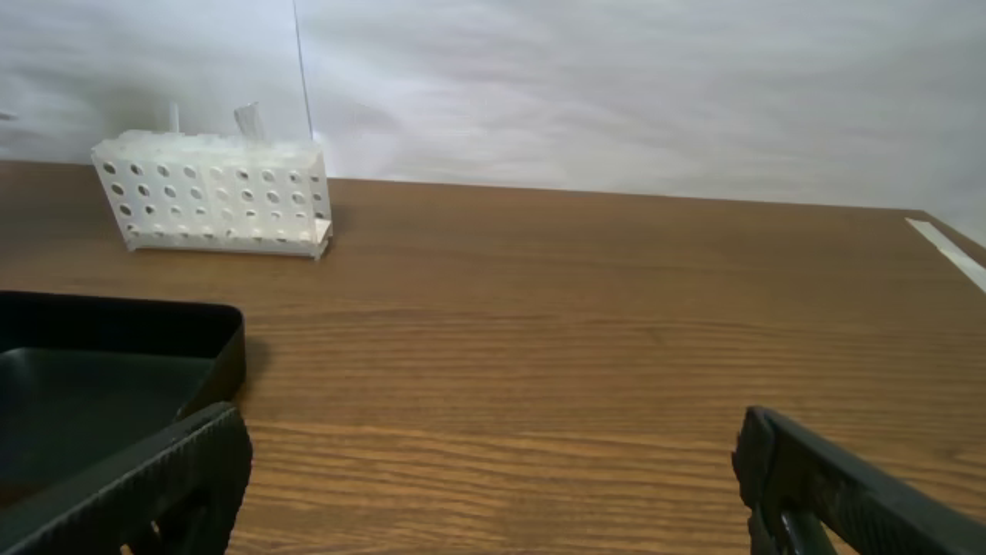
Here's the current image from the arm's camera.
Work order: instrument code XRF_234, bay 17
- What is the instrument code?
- The instrument code is XRF_234.
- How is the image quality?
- Slightly soft, with dim lighting
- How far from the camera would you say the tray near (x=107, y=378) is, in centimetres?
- 32.5 cm
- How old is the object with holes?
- I can't tell its age from a photo.
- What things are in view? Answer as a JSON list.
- ["white rack with round holes", "black tray", "wooden table", "white backdrop", "white strip on the table", "two dark gripper fingers"]
